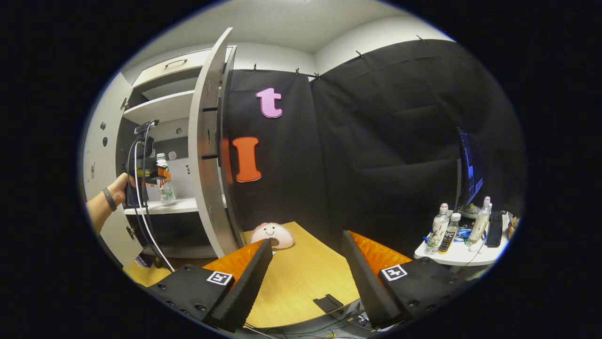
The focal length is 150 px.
**Question:** Based on this photo, what's the distance between the surface at (208,195) and the surface at (313,155), in metres?
**Answer:** Roughly 0.941 m

**Question:** Not the pixel distance, the real one: how far is the pink plush toy at (271,234) from the wooden table at (301,273), in metres?
**Answer:** Roughly 0.283 m

**Question:** What's the distance to the pink plush toy at (271,234) from the camera position, in metres?
**Answer:** Roughly 0.718 m

**Question:** Which is nearer to the camera, would you say: the wooden table at (301,273) or the surface at (333,163)?
**Answer:** The wooden table at (301,273)

**Question:** How much distance lies between the surface at (411,176) and the surface at (333,163), point to point, in metres?
**Answer:** Roughly 0.573 m

**Question:** How far does the camera sit from the surface at (313,155), in metres?
**Answer:** Roughly 1.118 m

**Question:** Where along the depth axis is the surface at (411,176), counting from the camera, in metres?
**Answer:** Roughly 0.665 m

